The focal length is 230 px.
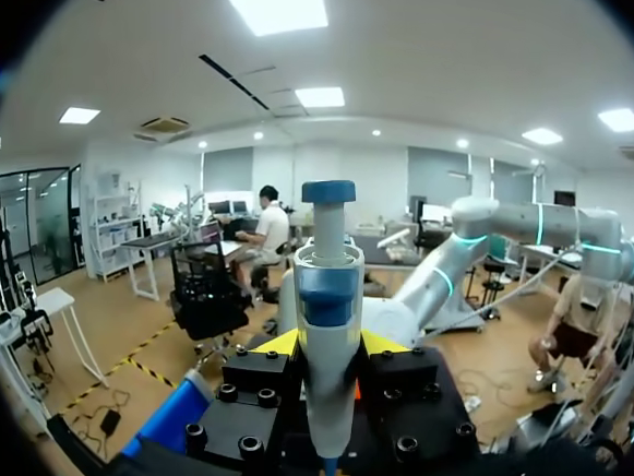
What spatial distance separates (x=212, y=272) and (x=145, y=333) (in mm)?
1186

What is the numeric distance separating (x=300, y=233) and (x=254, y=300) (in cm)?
176.5

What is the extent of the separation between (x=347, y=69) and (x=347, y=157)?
315.2cm

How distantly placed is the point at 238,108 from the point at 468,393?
14.199ft

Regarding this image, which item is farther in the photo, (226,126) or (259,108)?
(226,126)

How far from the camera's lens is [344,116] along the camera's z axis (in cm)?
341.0

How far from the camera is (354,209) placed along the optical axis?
17.259 ft

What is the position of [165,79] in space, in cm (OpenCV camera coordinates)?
(-167.1, -173.0, 165.9)

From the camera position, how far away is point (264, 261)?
2.644 meters

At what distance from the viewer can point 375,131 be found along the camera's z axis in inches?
157.89

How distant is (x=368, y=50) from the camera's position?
156.4 cm

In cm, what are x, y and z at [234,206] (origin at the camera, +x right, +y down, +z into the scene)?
(-213.9, -80.3, 567.7)

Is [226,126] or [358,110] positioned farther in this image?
[226,126]

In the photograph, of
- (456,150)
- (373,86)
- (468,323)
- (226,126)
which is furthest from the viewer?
(456,150)

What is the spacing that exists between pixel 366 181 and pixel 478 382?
4.629 m

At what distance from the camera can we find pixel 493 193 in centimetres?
455.6

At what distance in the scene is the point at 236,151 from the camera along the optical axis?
550.4 centimetres

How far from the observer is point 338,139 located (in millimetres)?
4867

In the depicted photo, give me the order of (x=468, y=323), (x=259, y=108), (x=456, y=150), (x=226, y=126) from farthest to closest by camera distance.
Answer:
1. (x=456, y=150)
2. (x=226, y=126)
3. (x=259, y=108)
4. (x=468, y=323)

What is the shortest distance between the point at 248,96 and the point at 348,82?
133.8cm

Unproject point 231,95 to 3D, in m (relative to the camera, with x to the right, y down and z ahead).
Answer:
(-1.151, -1.899, 2.517)

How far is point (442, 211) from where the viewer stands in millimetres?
4831

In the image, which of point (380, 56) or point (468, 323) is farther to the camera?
point (468, 323)
